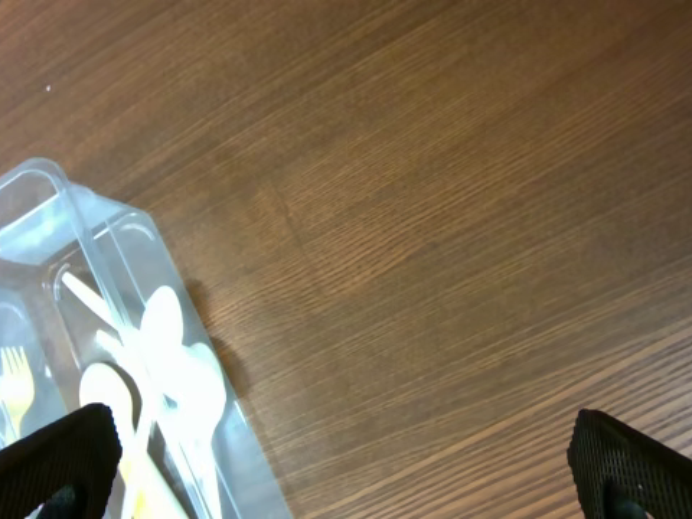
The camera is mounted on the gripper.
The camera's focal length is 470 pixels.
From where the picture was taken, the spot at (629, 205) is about 11.5 inches away.
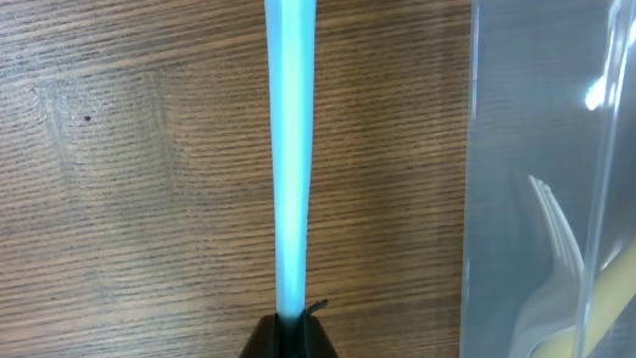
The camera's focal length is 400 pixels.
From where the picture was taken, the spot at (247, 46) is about 5.2 inches away.
